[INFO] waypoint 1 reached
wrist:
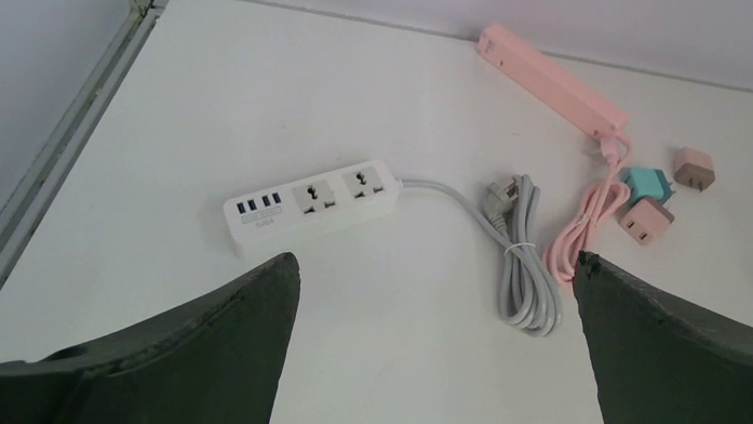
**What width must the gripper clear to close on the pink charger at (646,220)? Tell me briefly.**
Best guess: 0.042m.

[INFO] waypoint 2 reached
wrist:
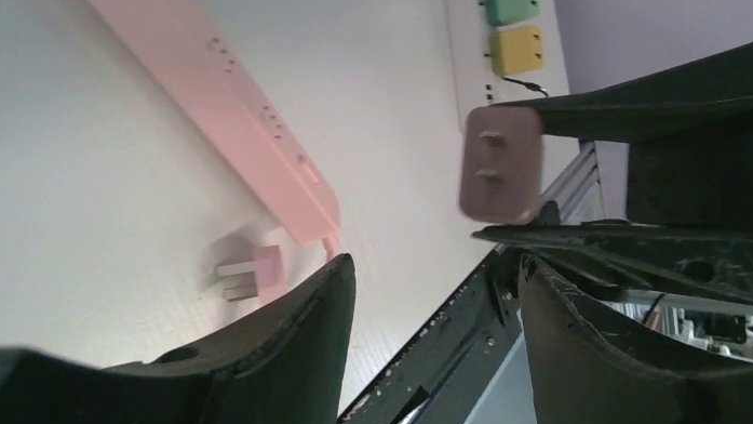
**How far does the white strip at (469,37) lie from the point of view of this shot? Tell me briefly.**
About 0.452m from the camera.

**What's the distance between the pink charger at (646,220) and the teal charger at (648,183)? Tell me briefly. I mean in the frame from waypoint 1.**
Around 0.055m, point to point.

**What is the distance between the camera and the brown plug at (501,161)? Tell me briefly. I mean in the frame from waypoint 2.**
Roughly 0.164m from the viewpoint.

